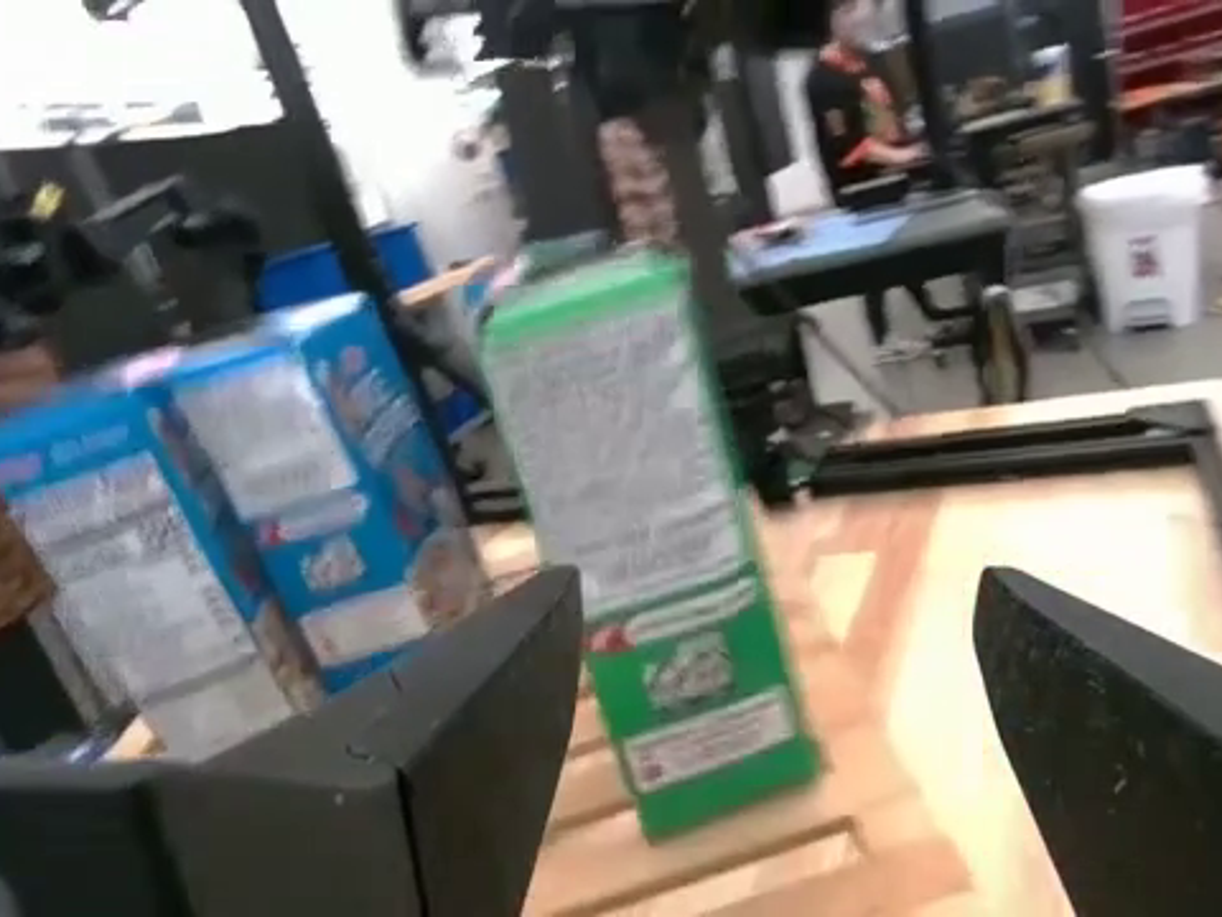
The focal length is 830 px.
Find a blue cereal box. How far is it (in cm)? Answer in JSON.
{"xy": [294, 396], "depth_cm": 23.4}
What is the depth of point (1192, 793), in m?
0.07
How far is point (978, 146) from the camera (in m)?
3.17
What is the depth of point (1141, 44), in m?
4.93
